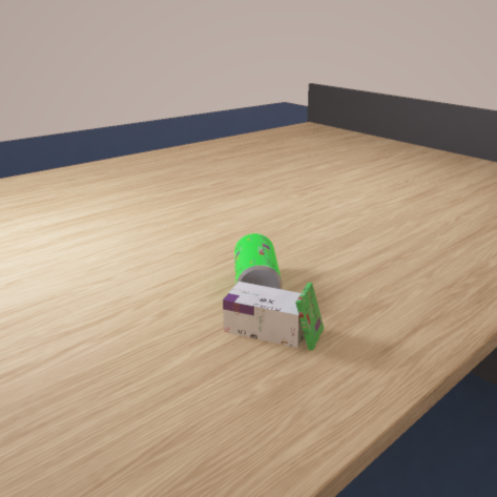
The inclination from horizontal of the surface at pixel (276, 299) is 0°.
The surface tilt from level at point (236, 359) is 0°.
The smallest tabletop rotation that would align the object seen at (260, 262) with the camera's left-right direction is 87°.
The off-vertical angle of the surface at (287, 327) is 0°.
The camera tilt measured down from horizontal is 25°.
